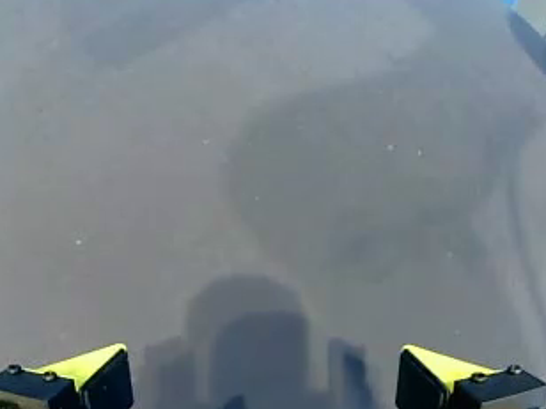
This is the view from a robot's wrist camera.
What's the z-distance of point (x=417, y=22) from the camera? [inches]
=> Approx. 12.2 in.
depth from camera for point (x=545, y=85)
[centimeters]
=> Approx. 29.0 cm.
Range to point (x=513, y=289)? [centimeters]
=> Approx. 21.5 cm.
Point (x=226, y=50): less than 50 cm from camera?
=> Yes.
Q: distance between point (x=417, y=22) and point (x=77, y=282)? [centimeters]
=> Approx. 36.0 cm.
